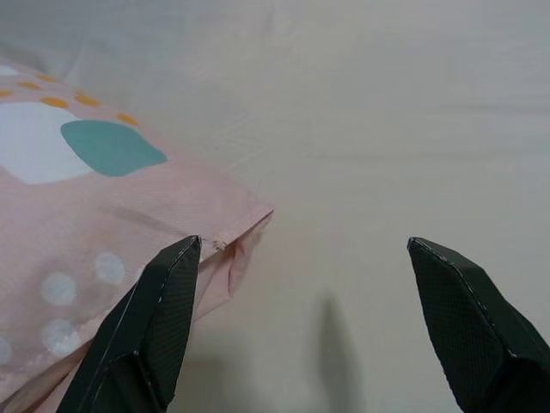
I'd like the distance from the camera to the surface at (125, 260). Maybe 0.131 meters.
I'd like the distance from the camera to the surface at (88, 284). Maybe 0.124 meters.
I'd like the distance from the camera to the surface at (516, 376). Maybe 0.066 meters.
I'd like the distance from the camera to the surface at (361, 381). Maybe 0.159 meters.
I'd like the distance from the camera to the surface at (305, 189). Maybe 0.240 meters.
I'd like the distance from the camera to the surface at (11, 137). Maybe 0.145 meters.
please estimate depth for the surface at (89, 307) It's 0.122 meters away.
